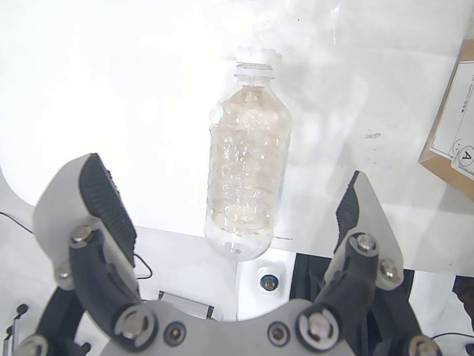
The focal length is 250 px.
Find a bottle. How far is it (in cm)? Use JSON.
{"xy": [251, 124], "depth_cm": 18.1}
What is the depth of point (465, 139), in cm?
18.2
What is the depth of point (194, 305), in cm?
121.8
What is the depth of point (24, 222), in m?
1.209
